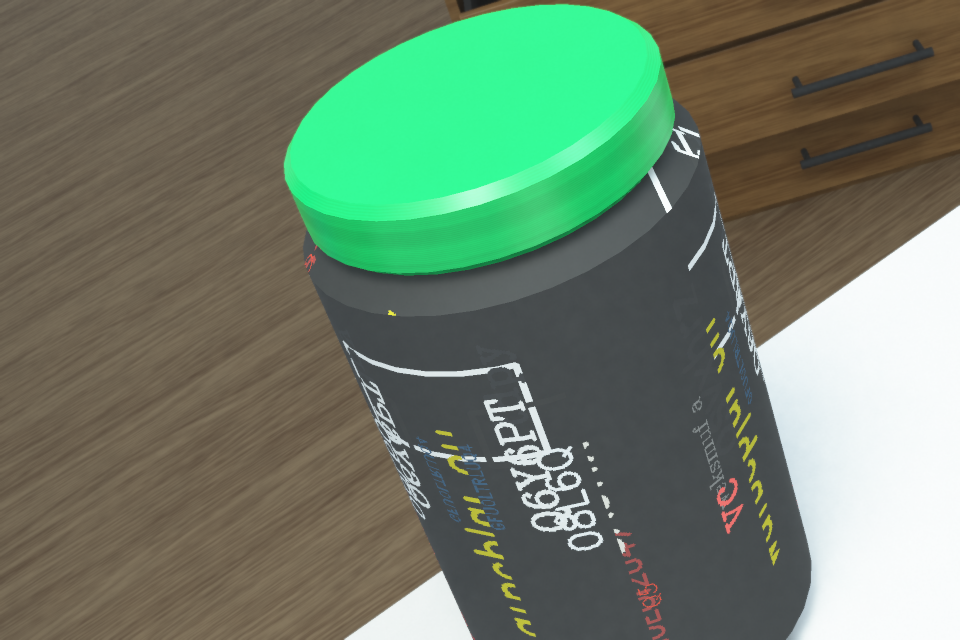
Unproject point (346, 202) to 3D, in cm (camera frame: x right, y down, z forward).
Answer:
(-2.3, -2.0, 27.4)

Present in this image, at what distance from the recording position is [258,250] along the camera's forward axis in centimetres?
228.7

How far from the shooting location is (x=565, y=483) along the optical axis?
0.294 m

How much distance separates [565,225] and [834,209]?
1.714 m

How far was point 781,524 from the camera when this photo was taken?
32.9 centimetres

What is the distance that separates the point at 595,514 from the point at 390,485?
4.853 ft

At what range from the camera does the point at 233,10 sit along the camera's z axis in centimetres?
308.2

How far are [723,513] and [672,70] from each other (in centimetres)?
149.5

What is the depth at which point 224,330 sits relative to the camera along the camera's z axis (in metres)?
2.139

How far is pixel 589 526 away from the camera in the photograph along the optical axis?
30.0cm

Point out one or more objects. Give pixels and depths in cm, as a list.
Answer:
- jar [553, 331]: 27.5 cm

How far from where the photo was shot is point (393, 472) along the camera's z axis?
5.847ft

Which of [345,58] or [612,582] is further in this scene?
[345,58]

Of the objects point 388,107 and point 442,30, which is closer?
point 388,107

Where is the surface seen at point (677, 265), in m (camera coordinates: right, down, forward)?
(0.035, -0.010, 0.283)

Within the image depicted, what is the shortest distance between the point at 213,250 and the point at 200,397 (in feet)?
1.195

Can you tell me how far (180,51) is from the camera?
2.996m

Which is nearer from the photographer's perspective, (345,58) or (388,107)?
(388,107)
